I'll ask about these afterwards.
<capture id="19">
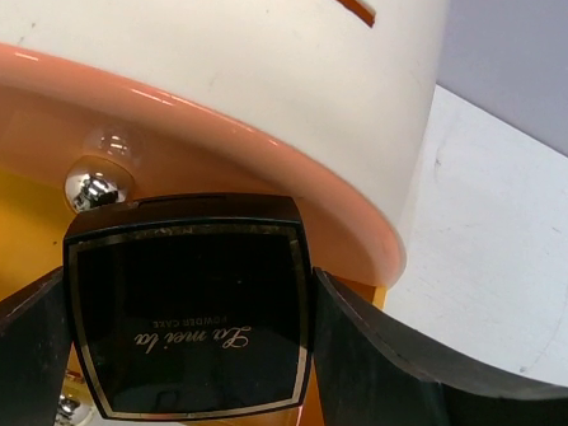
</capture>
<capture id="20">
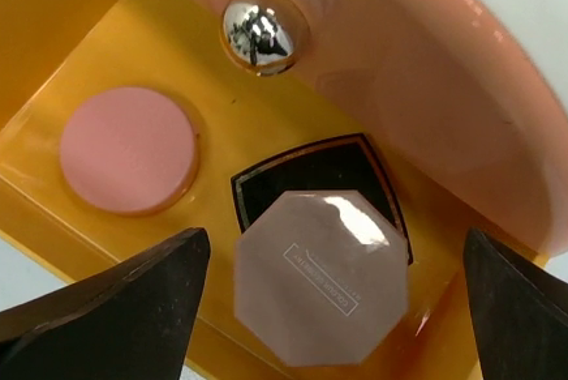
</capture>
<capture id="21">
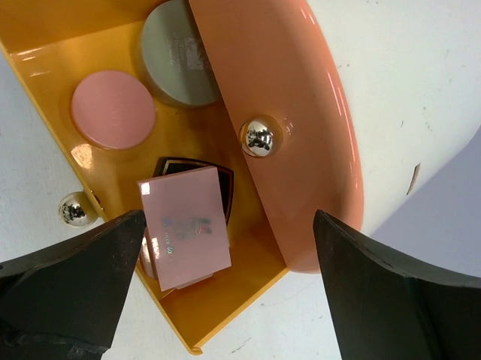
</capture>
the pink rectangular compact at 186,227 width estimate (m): 0.06
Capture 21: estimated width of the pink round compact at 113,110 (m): 0.05
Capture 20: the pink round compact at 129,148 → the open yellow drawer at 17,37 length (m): 0.06
